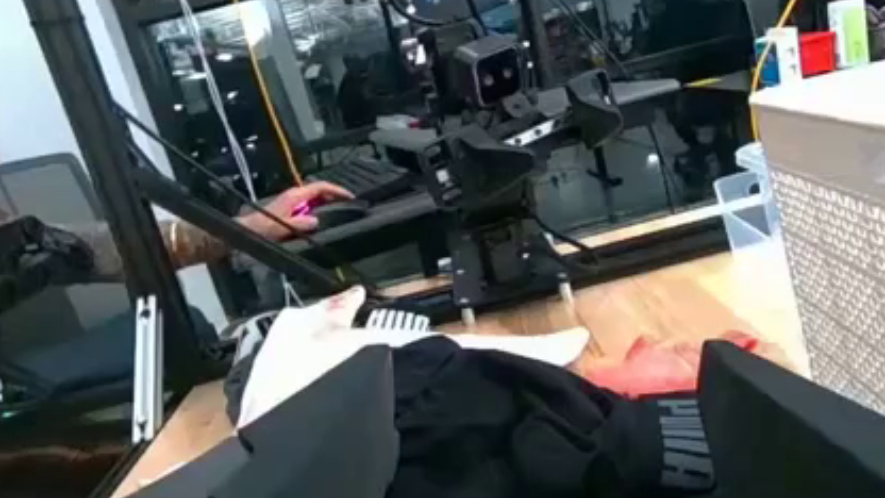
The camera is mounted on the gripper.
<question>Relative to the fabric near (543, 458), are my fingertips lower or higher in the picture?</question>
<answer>Higher</answer>
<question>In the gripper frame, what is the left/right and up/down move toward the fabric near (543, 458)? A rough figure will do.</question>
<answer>0.01 metres right, 0.17 metres down</answer>
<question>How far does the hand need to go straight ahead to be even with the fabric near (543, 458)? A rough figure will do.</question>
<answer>Approximately 0.20 metres</answer>
